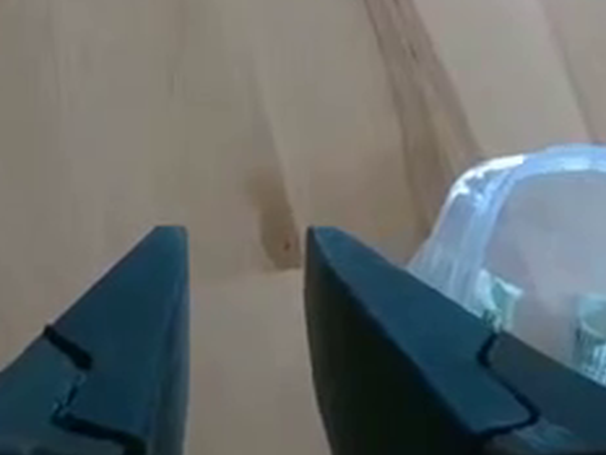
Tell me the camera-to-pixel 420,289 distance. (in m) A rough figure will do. About 0.09 m.
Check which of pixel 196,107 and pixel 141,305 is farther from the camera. Pixel 196,107.
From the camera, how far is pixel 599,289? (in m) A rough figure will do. About 0.22 m.
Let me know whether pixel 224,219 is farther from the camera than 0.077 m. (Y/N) Y.
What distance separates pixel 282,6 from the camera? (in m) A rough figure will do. About 0.21 m.
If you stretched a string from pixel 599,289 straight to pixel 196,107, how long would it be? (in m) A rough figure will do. About 0.11 m.
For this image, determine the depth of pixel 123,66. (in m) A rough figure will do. About 0.19 m.
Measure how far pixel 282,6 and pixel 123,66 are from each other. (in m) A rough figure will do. About 0.04 m.
